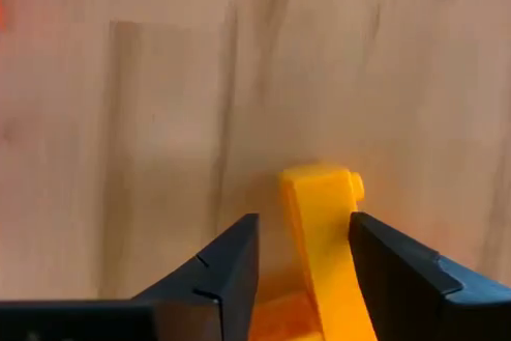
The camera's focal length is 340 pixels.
[request] How far apart are the jaw tips and the yellow block at column 322, row 250, in inches?
[reply] Approx. 0.3 inches.
